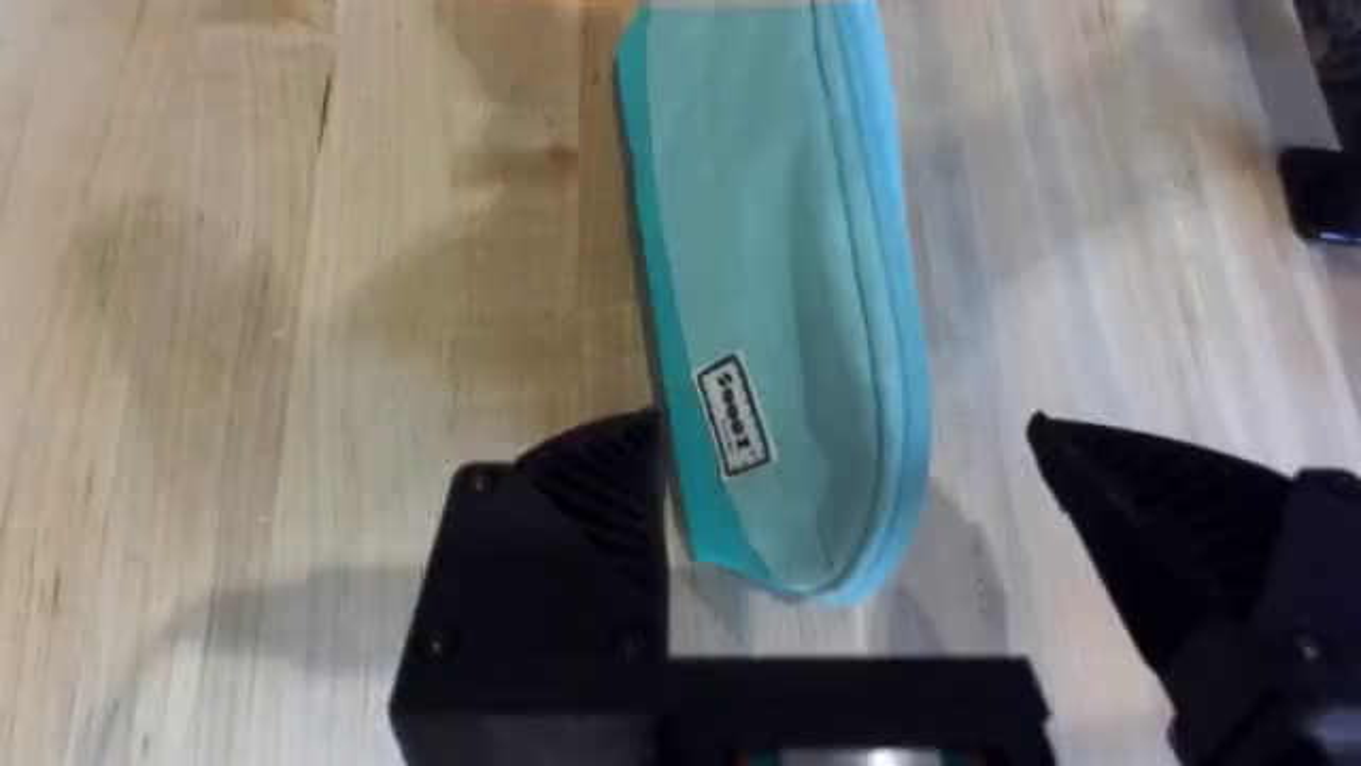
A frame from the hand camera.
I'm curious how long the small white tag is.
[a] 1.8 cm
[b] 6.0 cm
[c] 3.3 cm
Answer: [c] 3.3 cm
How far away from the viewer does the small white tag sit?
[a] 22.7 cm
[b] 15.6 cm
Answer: [a] 22.7 cm
